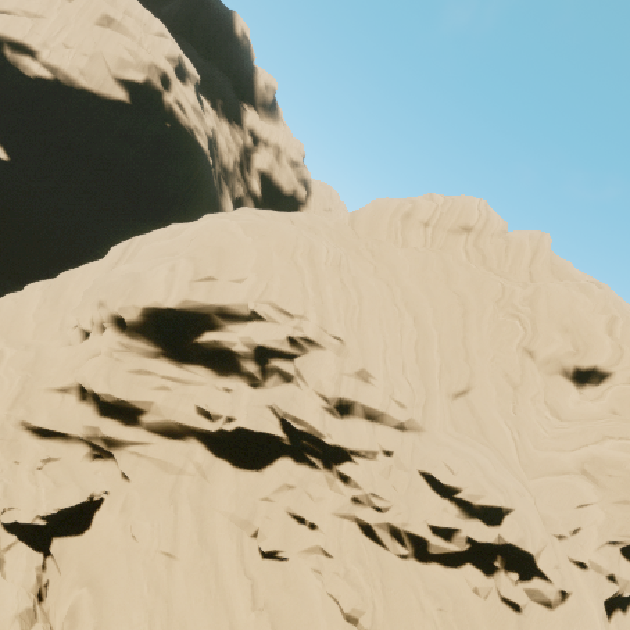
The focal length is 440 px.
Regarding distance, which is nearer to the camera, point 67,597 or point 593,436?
point 67,597

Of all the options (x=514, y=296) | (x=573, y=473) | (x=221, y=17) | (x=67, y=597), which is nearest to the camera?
(x=67, y=597)

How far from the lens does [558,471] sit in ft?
65.4

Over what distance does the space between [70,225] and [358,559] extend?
5278cm

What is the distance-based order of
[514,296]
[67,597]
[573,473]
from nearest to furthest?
1. [67,597]
2. [573,473]
3. [514,296]

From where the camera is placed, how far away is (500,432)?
71.5ft

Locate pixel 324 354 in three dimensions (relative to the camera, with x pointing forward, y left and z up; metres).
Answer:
(19.99, -0.45, -1.85)

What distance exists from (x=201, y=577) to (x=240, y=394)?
7.58 metres

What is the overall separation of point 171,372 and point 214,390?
2153 mm

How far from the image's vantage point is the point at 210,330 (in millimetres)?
20857

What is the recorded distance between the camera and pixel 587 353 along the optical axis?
24096 mm

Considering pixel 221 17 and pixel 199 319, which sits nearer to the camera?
pixel 199 319

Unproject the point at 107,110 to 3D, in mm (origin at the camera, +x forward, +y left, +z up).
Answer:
(52085, 22953, 22557)

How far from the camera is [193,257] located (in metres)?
21.8

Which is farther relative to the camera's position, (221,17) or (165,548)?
(221,17)

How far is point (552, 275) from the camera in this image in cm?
3044

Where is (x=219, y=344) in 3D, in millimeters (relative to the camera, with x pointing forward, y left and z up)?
(20764, 4363, -1457)

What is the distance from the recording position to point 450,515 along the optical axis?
18.2 metres

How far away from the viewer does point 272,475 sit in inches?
776

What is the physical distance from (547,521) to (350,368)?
1068 cm

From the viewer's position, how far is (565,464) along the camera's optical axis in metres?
20.1

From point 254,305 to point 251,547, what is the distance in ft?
34.9

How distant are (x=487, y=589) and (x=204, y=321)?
16.9 metres
